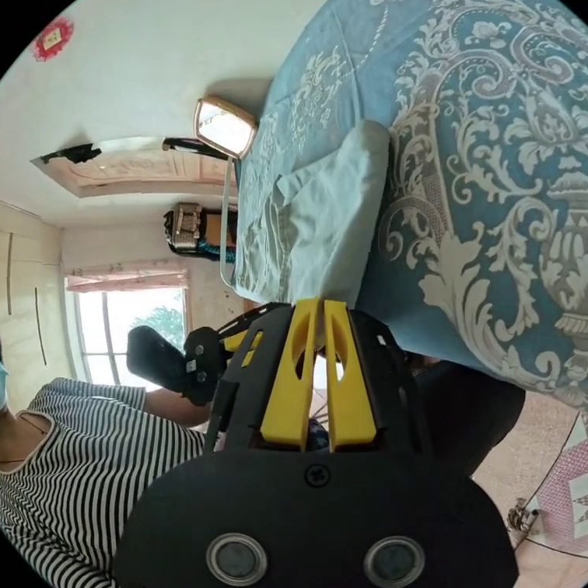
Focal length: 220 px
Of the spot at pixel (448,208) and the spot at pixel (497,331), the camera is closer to the spot at pixel (497,331).
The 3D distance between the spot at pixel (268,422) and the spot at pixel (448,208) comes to twenty-two centimetres.
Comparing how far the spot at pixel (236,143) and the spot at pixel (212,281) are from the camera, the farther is the spot at pixel (212,281).
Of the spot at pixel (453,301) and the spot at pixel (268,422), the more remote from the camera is the spot at pixel (453,301).
